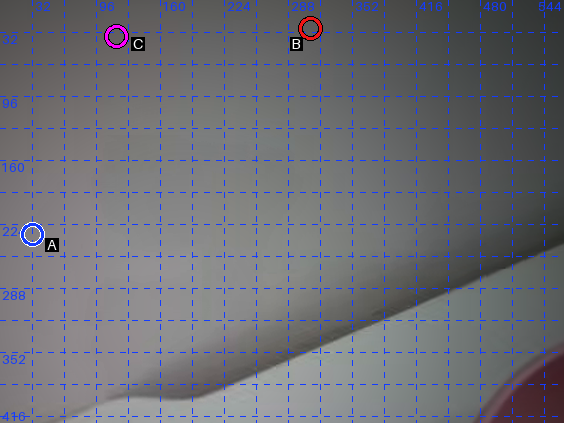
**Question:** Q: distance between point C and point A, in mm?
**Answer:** 103 mm

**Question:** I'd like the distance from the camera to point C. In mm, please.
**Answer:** 283 mm

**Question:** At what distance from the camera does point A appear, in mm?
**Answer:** 328 mm

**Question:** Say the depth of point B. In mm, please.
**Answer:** 319 mm

